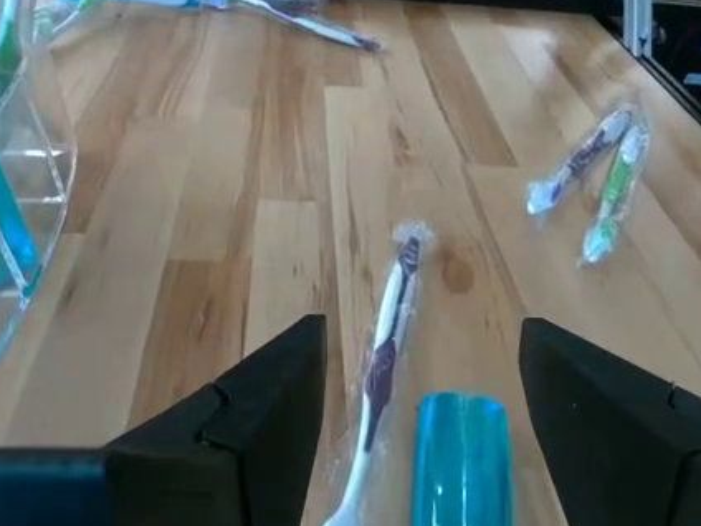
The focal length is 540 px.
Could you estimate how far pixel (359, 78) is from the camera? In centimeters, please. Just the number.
44.0
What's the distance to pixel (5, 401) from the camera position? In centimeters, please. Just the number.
21.7
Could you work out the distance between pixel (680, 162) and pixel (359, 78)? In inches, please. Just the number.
10.1
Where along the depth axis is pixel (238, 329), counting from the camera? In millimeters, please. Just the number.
251
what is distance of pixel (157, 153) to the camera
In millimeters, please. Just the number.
343
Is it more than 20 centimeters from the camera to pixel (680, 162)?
Yes.
